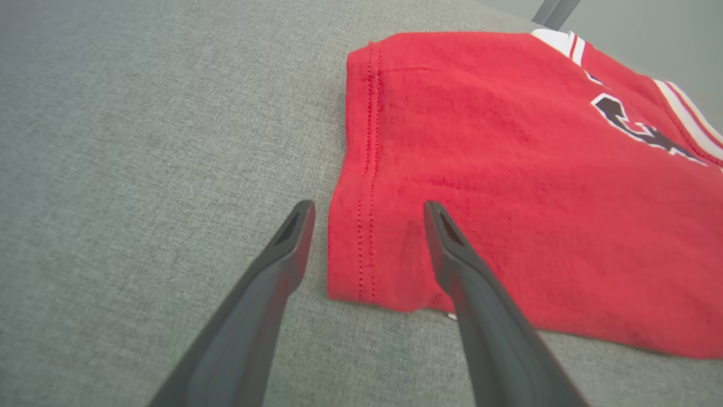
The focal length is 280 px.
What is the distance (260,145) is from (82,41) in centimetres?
14.8

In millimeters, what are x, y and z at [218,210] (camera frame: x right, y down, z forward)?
(-66, 8, 127)

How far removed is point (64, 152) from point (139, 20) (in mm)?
116

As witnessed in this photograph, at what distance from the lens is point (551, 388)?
50 mm

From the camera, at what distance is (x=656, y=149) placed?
5.62 inches

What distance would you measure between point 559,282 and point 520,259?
21 millimetres

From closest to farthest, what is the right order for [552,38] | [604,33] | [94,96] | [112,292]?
[112,292], [94,96], [552,38], [604,33]

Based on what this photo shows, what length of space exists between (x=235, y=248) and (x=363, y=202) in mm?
60

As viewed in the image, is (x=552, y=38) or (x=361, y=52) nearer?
(x=361, y=52)

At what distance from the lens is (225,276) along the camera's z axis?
0.378 feet

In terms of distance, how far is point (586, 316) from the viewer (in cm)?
12.2

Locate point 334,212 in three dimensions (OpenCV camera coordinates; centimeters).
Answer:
(-1.2, 0.9, 12.3)

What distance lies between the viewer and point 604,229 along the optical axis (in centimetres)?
12.7

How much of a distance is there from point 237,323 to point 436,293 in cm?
8.1

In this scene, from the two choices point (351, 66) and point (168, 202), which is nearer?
point (168, 202)

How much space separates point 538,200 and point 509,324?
0.09m

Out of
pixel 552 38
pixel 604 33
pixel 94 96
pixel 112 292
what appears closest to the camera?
pixel 112 292

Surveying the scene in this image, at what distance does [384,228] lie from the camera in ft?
0.40

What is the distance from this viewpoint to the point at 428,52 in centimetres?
15.1

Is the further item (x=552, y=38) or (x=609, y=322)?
(x=552, y=38)

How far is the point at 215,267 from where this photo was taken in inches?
4.57

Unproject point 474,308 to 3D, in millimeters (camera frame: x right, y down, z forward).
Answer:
(28, 29, 68)

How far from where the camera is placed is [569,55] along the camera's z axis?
17.6cm
